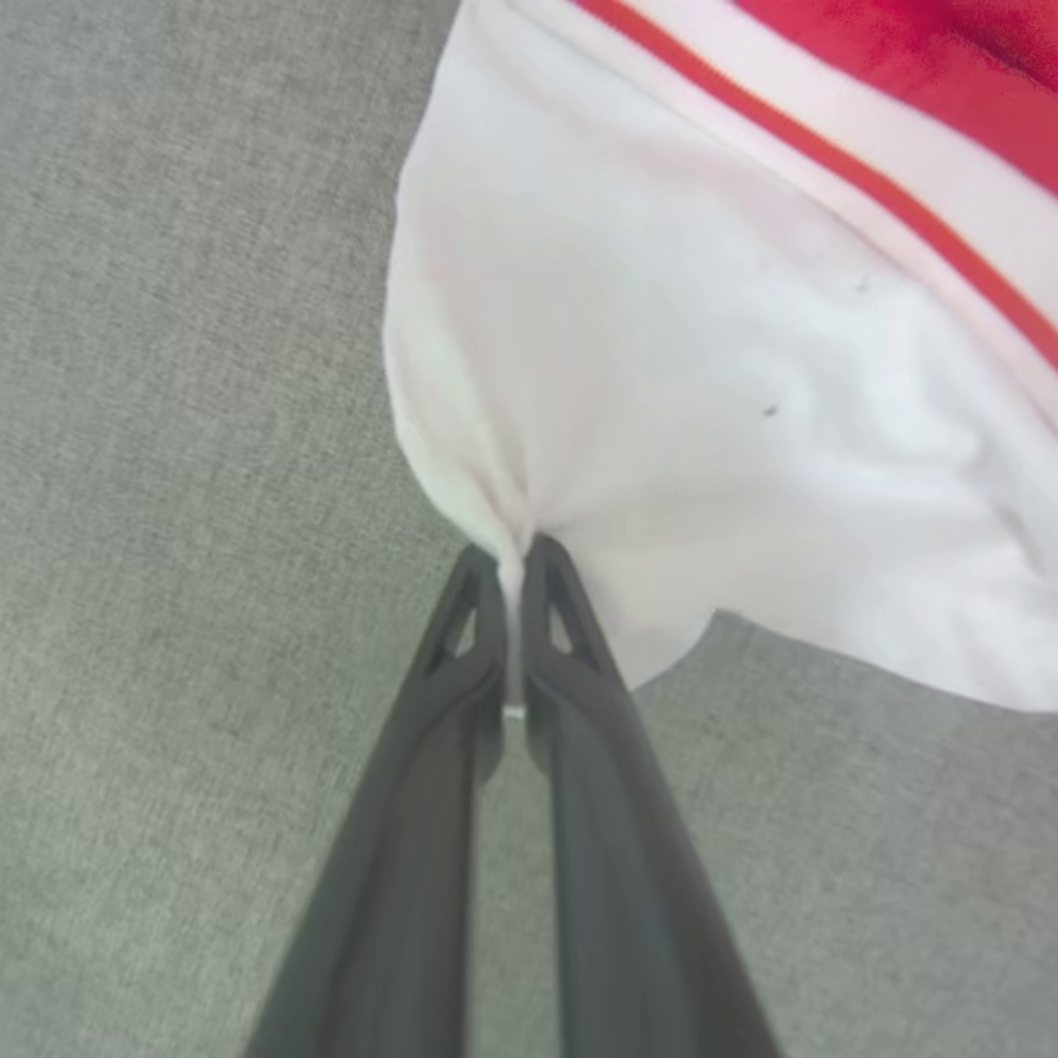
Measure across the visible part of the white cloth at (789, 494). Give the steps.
Real size: about 15.1 cm
Opposite edges: (402, 181), (1053, 708)
Size in the image = sqrt((1053 - 402)^2 + (708 - 181)^2) = 838 px
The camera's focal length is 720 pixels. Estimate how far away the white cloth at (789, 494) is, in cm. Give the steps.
Distance = focal length * real size / size in the image = 720 * 15.1 / 838 = 13.0 cm
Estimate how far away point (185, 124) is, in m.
0.139
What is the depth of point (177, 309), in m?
0.142
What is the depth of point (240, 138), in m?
0.138
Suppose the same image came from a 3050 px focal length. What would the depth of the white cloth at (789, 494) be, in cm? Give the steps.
Distance = focal length * real size / size in the image = 3050 * 15.1 / 838 = 55.0 cm
